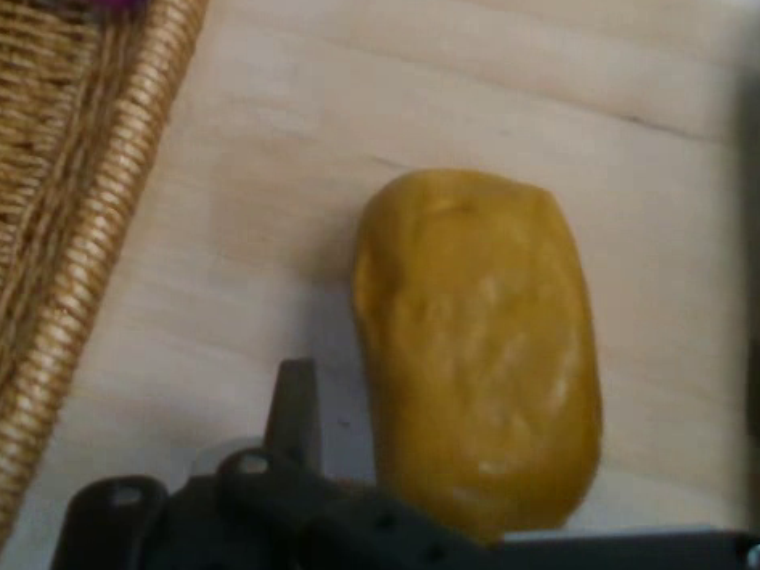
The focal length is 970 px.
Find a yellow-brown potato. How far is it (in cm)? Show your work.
Position in the image: (469, 285)
Edges: (367, 368), (593, 337)
Apparent size = √((593 − 367)² + (368 − 337)²) = 228 px
Physical size ≈ 5.1 cm
Depth = focal length × physical size ÷ apparent size = 970 × 5.1 ÷ 228 = 21.7 cm
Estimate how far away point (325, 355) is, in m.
0.26
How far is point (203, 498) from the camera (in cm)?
12.2
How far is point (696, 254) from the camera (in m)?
0.27
